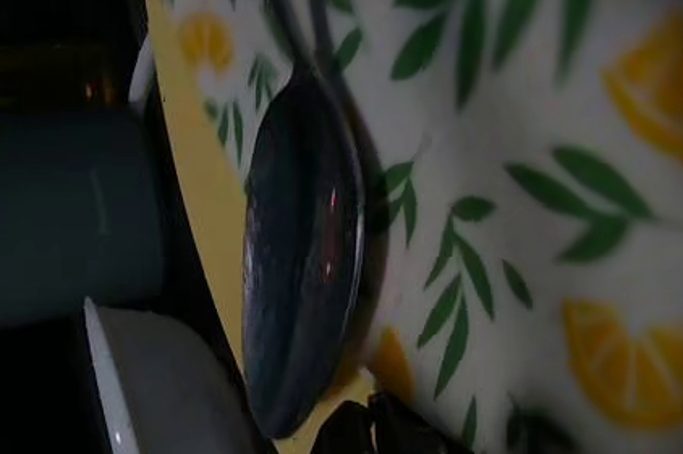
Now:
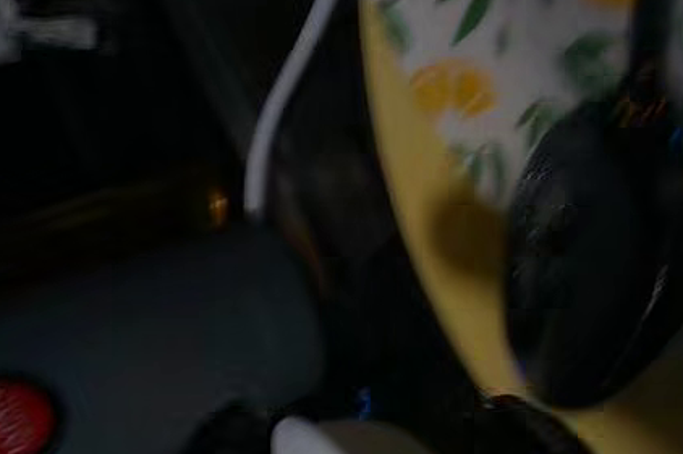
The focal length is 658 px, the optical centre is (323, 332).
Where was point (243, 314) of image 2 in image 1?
[83, 187]
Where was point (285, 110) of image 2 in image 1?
hidden
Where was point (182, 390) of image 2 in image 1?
[0, 248]
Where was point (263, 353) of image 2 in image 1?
[98, 232]
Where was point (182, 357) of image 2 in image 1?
[5, 215]
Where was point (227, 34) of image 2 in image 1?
out of view
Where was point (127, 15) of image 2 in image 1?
out of view
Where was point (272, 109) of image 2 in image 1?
out of view
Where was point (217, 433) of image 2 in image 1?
on the gripper
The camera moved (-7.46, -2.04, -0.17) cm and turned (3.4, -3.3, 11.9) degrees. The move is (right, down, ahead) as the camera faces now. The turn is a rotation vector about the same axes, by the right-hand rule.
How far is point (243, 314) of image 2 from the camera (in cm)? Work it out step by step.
In image 1: (83, 187)
Lens distortion: small
With the camera's turn undone = (83, 187) rotated by (-3.4, 3.3, -11.9) degrees = (107, 277)
Parallax in x = 107 - 243 = -136 px
Pixels from centre = 107 - 323 = -216 px
Depth = (focal length * move right - pixels from centre * move ahead) / parallax = (658 * (-7.46) - (-216) * (-0.17)) / (-136) = (-4908.68 - 36.72) / (-136) = -4945.4 / (-136) = 36.4 cm
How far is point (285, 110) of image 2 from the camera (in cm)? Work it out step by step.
In image 1: hidden, so can't triangulate
Estimated depth: about 39.3 cm
